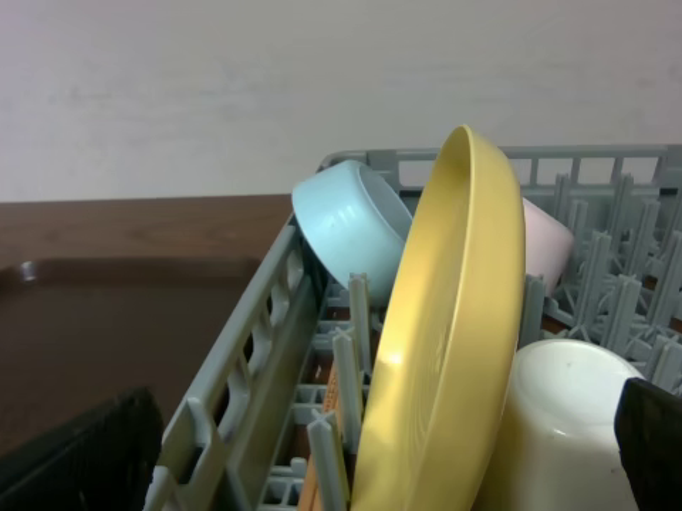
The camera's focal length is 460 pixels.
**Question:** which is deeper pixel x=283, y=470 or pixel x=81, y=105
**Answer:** pixel x=81, y=105

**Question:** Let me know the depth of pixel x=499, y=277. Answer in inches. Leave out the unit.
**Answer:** 4.7

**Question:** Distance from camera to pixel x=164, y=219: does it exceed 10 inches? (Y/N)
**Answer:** Y.

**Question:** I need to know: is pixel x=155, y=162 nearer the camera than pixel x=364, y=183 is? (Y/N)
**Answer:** N.

